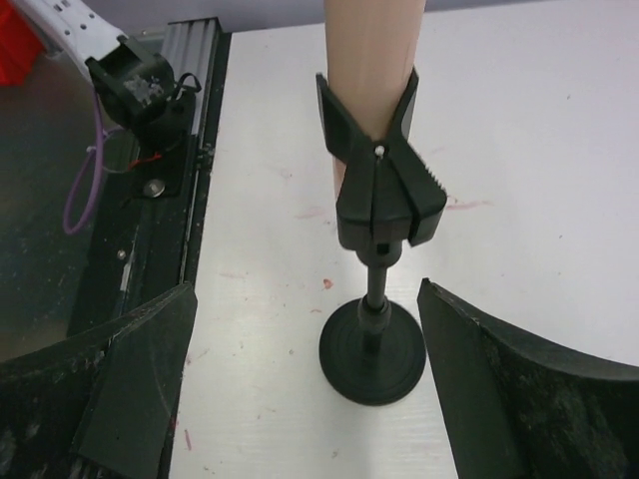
[request] i need the depth for the surface at 427,111
No need to be exact.
[reply] 56 centimetres.
[request] i need the depth for the surface at 554,449
No need to be exact.
[reply] 6 centimetres.
[request] i need the depth for the surface at 548,436
No need to be exact.
[reply] 7 centimetres.
[request] i need the depth for the surface at 362,258
No need to be exact.
[reply] 20 centimetres.
